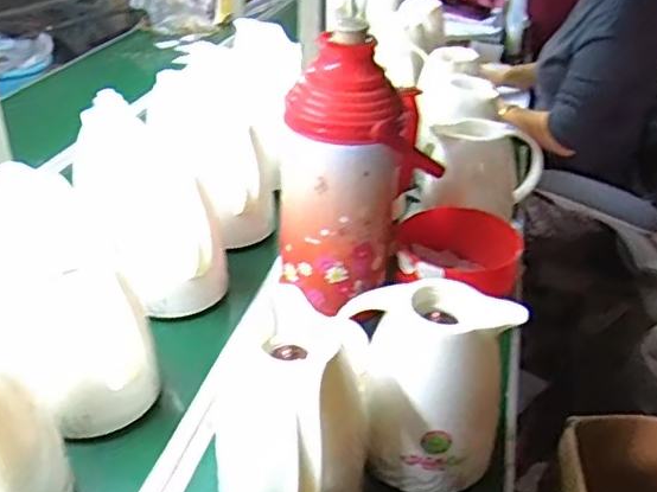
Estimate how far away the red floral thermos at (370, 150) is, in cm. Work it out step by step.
Opposite edges: (359, 20), (326, 315)
Physical size across the view ≈ 37.9 cm
Size in pixels = sqrt((359 - 326)^2 + (315 - 20)^2) = 297 px
Focal length ≈ 690 px
Depth = focal length * physical size / size in pixels = 690 * 37.9 / 297 = 88.1 cm
